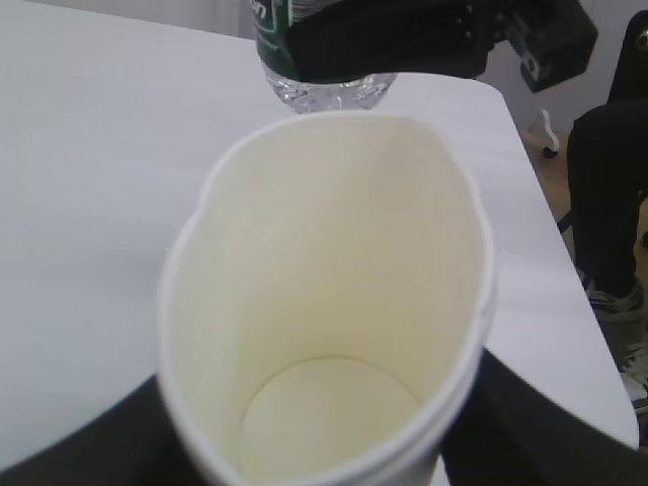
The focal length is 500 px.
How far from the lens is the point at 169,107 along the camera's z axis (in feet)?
1.268

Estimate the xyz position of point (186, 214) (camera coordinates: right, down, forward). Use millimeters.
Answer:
(-80, -7, 291)

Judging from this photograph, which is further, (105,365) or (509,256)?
(509,256)

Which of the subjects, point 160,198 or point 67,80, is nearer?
point 160,198

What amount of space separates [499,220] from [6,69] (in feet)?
1.278

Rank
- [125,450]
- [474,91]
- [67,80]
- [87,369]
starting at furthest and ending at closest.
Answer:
[474,91]
[67,80]
[87,369]
[125,450]

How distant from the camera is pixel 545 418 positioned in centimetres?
7.3

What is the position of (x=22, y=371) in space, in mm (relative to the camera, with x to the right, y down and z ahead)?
(-120, 57, 200)

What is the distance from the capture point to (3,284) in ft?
0.761

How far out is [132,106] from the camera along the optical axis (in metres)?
0.378

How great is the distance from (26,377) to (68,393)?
1.9cm

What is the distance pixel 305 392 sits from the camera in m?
0.154

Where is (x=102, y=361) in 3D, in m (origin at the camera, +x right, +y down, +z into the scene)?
(-0.092, 0.056, 0.208)

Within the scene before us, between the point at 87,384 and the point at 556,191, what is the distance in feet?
6.719

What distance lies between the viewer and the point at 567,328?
0.873 feet

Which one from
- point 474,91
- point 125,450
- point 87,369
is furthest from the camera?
point 474,91

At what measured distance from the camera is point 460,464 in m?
0.090

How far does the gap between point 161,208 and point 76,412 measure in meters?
0.131

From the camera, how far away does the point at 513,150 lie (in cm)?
42.0

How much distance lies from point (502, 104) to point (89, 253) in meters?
0.399

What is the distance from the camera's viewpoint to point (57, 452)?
0.067 metres

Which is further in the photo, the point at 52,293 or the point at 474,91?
the point at 474,91
